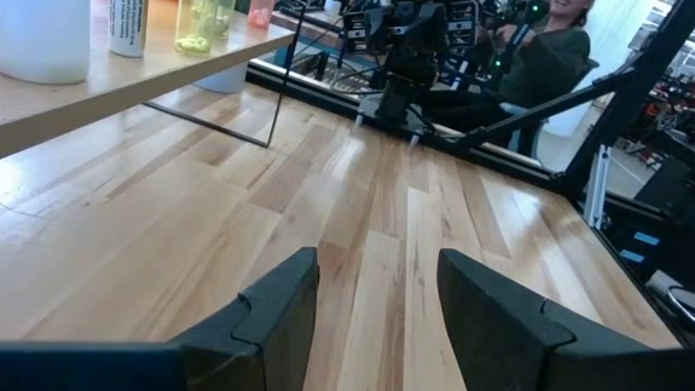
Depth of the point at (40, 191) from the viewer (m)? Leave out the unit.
0.315
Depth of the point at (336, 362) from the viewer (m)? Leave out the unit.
0.265
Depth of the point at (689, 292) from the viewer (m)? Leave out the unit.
2.399
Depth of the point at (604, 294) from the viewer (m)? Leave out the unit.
0.466
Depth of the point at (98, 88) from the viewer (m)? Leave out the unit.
0.164
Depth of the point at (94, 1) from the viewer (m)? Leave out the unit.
0.283
